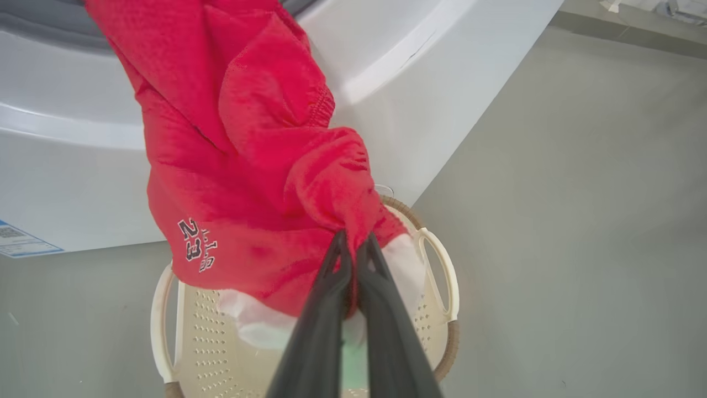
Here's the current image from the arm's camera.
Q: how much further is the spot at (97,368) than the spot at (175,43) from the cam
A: 185 millimeters
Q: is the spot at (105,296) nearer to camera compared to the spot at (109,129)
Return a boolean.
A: false
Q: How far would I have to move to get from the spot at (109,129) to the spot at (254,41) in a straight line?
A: 167 millimeters
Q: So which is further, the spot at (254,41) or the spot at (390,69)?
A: the spot at (390,69)
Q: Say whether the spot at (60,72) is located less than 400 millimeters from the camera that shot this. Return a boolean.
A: true
